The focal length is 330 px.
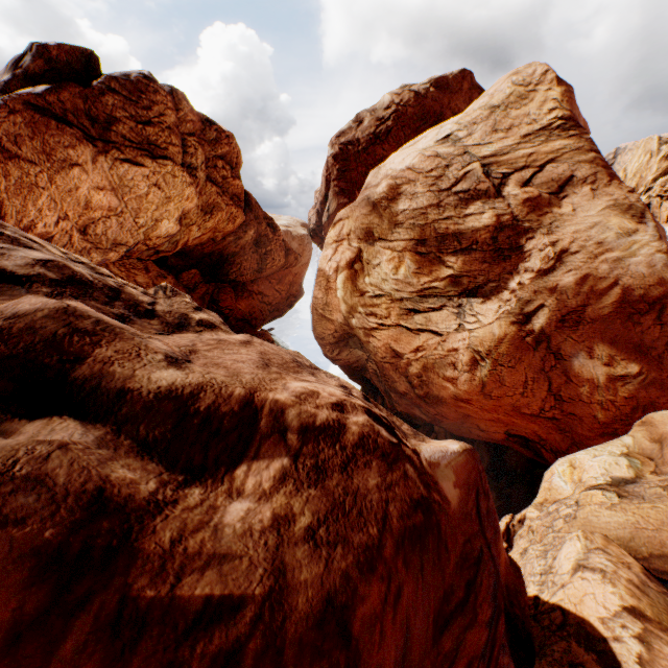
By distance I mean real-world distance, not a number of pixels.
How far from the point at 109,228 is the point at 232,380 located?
25.3 meters

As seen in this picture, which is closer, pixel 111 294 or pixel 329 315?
pixel 111 294

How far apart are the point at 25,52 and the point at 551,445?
43.8 metres

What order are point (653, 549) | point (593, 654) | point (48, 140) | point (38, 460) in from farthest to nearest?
point (48, 140)
point (653, 549)
point (593, 654)
point (38, 460)

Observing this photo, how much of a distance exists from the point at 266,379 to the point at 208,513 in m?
2.44

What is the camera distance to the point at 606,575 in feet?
28.3

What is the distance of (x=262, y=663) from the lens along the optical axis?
11.5ft

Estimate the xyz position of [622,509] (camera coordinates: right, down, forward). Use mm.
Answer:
(10065, 6134, 11648)

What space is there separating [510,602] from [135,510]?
10259 mm

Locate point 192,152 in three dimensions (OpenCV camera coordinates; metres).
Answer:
(-11.70, -14.98, 27.62)

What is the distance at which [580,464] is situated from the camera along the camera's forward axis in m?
14.9

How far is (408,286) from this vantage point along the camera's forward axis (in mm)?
23797

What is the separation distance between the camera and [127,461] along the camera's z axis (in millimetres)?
4363

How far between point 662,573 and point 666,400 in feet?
39.0

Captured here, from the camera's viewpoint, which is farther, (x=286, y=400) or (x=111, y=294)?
(x=111, y=294)

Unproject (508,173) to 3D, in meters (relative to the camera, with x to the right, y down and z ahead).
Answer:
(12.06, -11.05, 23.03)

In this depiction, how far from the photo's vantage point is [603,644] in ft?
24.1

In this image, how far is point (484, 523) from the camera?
688cm

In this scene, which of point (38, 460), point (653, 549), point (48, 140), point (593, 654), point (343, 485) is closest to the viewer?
point (38, 460)

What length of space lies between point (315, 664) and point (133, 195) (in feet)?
94.4

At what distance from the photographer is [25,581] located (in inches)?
121

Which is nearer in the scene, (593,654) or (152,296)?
(593,654)

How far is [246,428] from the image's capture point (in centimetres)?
513
